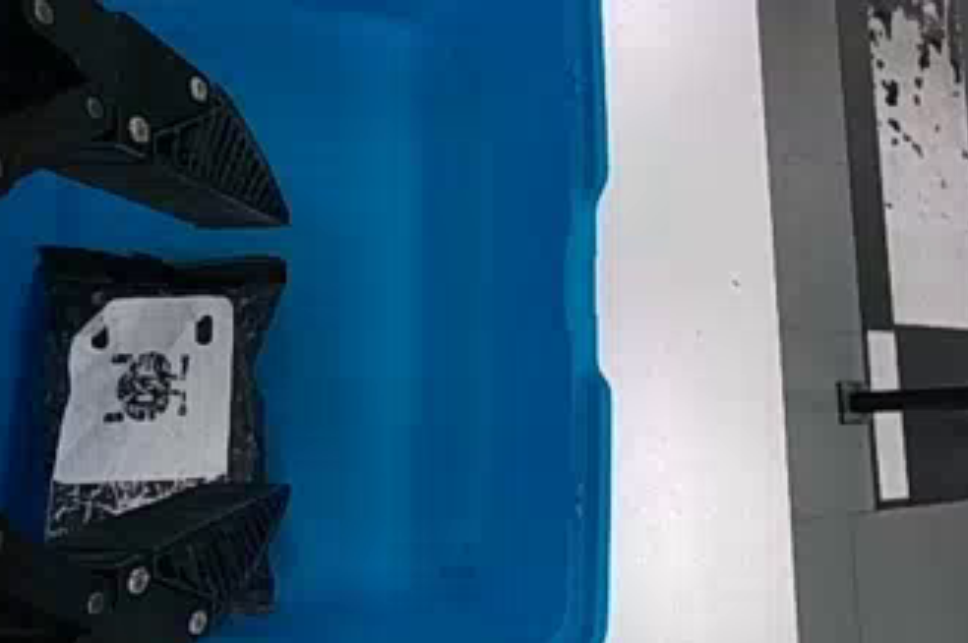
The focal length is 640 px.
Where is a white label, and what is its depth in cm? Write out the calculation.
Position in the image: (146, 417)
Opposite edges: (144, 299), (144, 479)
Size in the image = 479 − 299 = 180 px
True size ≈ 6.4 cm
Depth = focal length × true size ÷ size in the image = 640 × 6.4 ÷ 180 = 22.8 cm
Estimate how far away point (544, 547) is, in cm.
26.6
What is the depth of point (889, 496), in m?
1.52
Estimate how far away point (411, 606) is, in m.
0.28
